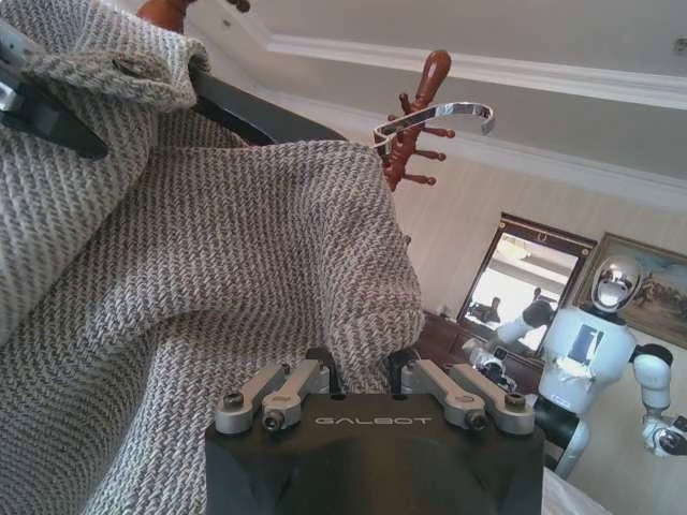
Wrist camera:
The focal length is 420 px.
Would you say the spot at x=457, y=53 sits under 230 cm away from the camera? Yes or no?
no

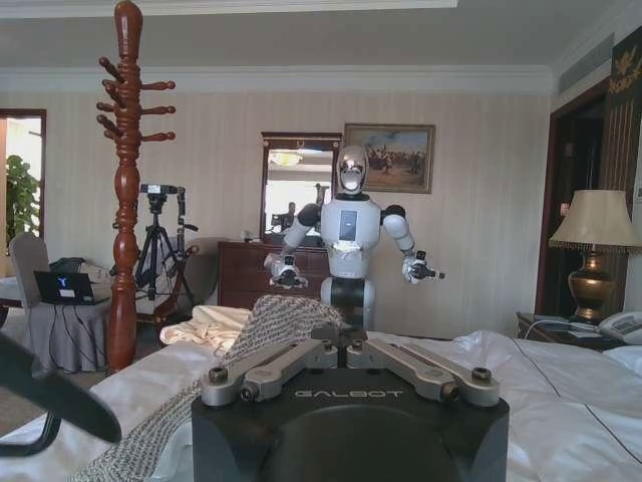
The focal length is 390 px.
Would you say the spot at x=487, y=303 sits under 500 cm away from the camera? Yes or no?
yes

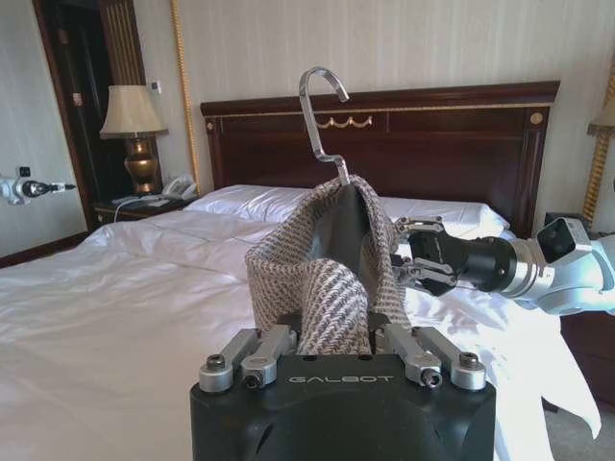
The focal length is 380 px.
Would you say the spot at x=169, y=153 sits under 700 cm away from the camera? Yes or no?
yes

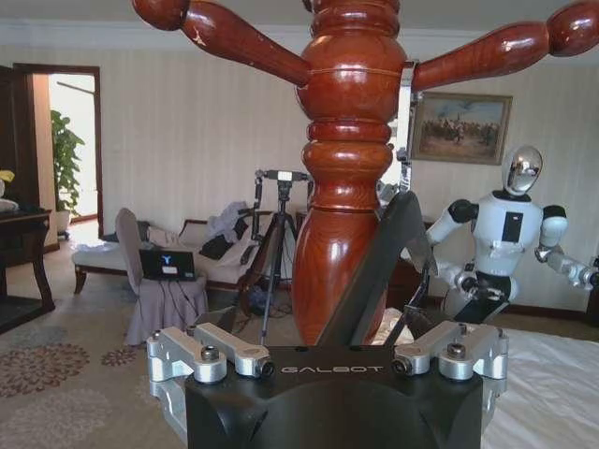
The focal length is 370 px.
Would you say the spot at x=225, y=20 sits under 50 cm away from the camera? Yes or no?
yes

